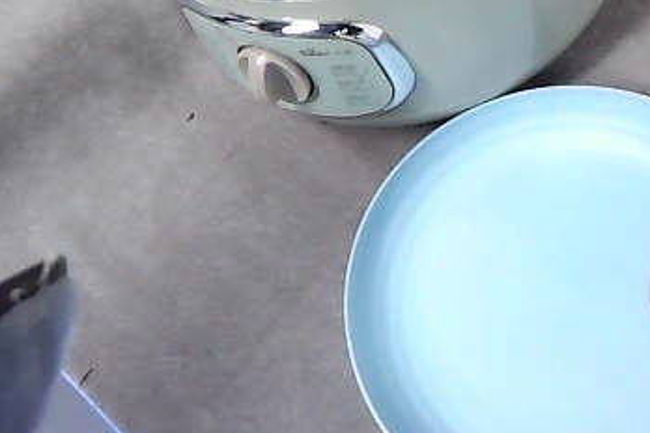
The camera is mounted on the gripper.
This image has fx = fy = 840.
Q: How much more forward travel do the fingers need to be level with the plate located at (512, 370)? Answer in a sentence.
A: The approach depth from the fingertips to the plate located at (512, 370) is about 7.7 inches.
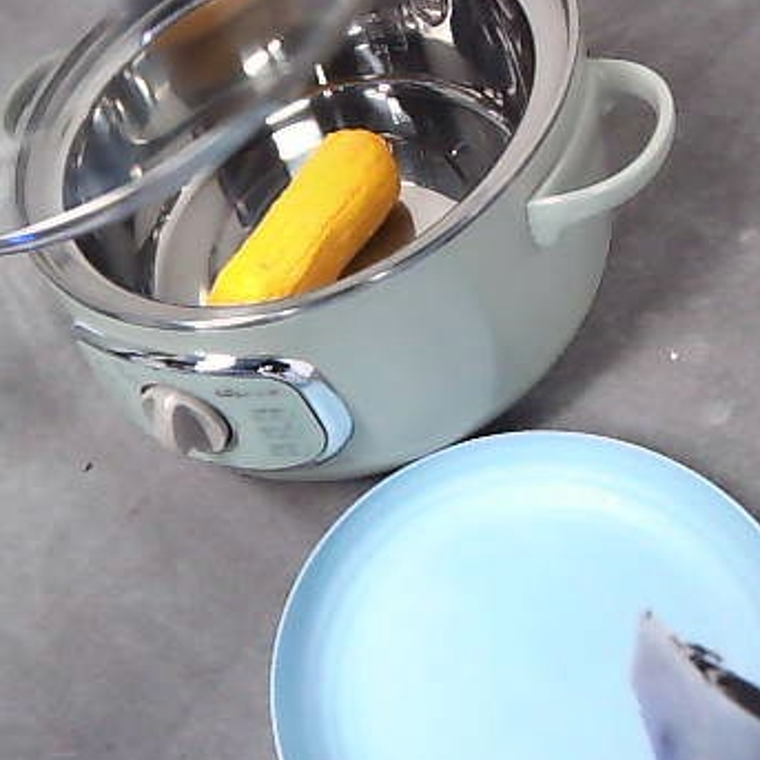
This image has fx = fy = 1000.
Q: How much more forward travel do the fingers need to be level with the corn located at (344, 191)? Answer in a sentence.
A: The approach depth from the fingertips to the corn located at (344, 191) is about 13.1 inches.
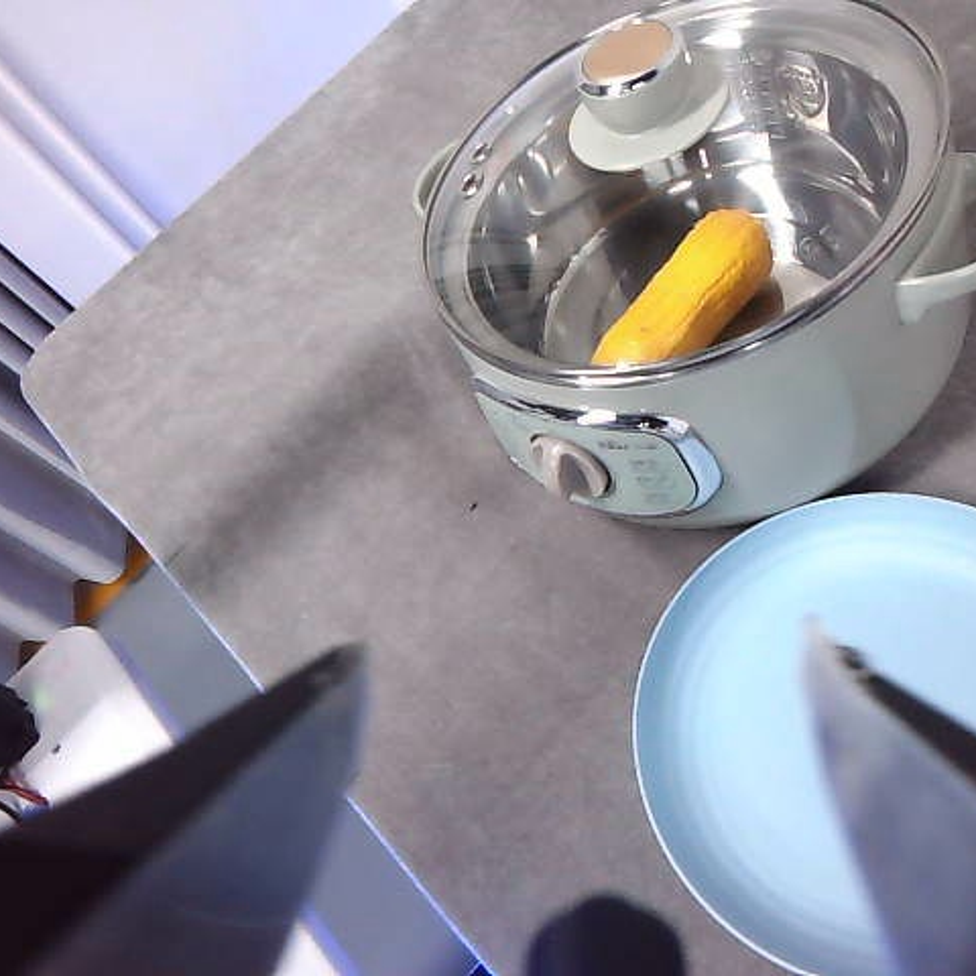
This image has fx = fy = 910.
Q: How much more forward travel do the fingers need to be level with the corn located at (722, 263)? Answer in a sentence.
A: The approach depth from the fingertips to the corn located at (722, 263) is about 13.1 inches.
